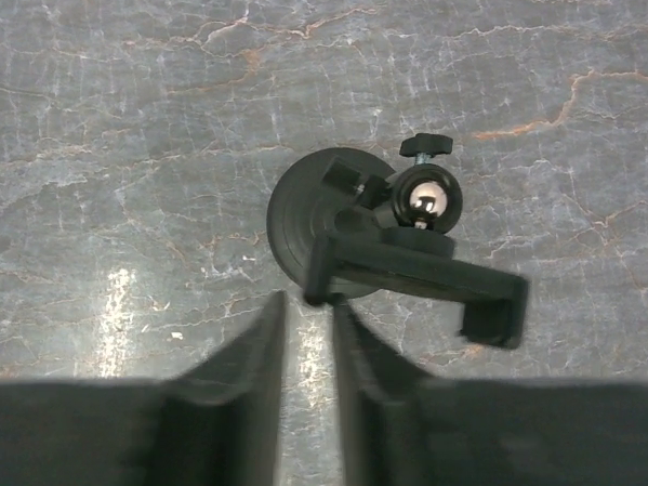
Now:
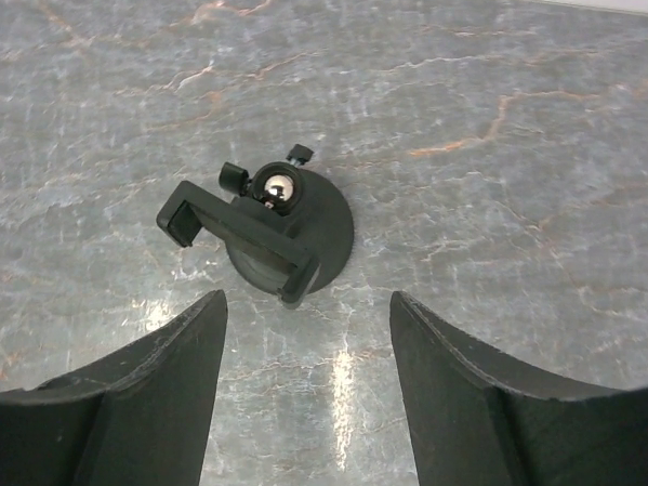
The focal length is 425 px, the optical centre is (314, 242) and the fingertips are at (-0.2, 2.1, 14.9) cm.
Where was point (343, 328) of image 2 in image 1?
[399, 333]
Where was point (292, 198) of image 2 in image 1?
[445, 211]
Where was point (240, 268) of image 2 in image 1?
[286, 266]
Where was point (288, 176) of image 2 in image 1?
[437, 183]
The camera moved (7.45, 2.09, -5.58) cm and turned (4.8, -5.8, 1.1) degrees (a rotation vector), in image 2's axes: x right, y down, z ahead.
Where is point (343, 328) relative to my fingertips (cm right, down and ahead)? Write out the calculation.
Match in image 1: (399, 333)
Lens distortion: small
Corrected for the turn = (399, 333) rotated by (-4.8, 5.8, -1.1) degrees = (449, 372)
Shift in x = 449 − 343 = 106 px
Pixels from centre = 449 − 314 = 135 px
Depth = (focal length × move right − pixels from centre × move ahead) ÷ shift = (425 × 7.45 − 135 × (-5.58)) ÷ 106 = (3166.25 − (-753.3)) ÷ 106 = 3919.55 ÷ 106 = 37.0 cm
Right of the camera = (x − centre x) × depth ÷ focal length = (343 − 314) × 37.0 ÷ 425 = 2.5 cm
Down from the camera = (y − centre y) × depth ÷ focal length = (328 − 242) × 37.0 ÷ 425 = 7.5 cm
Offset = (right, down, depth) − fingertips = (2.5, 7.5, 37.0) − (-0.2, 2.1, 14.9) = (2.7, 5.4, 22.1) cm
Between the fingers? no
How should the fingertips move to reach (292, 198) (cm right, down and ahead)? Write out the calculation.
Match in image 1: (445, 211)
Lens distortion: small
Corrected for the turn = (445, 211) rotated by (-4.8, 5.8, -1.1) degrees = (493, 243)
Shift in x = 493 − 292 = 201 px
Pixels from centre = 493 − 314 = 179 px
Depth = (focal length × move right − pixels from centre × move ahead) ÷ shift = (425 × 7.45 − 179 × (-5.58)) ÷ 201 = (3166.25 − (-998.82)) ÷ 201 = 4165.07 ÷ 201 = 20.7 cm
Right of the camera = (x − centre x) × depth ÷ focal length = (292 − 314) × 20.7 ÷ 425 = -1.1 cm
Down from the camera = (y − centre y) × depth ÷ focal length = (198 − 242) × 20.7 ÷ 425 = -2.1 cm
Offset = (right, down, depth) − fingertips = (-1.1, -2.1, 20.7) − (-0.2, 2.1, 14.9) = (-0.9, -4.2, 5.8) cm
Between the fingers? no
